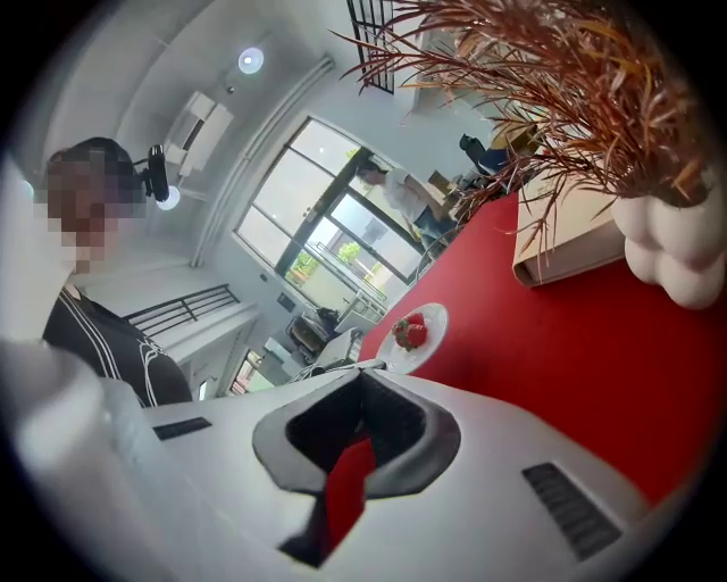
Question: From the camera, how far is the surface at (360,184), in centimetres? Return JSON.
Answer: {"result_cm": 338.8}

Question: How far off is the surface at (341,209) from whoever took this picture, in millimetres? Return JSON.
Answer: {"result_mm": 3554}

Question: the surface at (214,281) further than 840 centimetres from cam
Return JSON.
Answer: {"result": false}

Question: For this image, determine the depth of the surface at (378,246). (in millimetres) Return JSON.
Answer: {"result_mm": 3632}

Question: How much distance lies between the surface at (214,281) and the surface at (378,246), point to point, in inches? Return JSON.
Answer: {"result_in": 172.5}

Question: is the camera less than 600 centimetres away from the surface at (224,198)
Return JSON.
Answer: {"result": true}

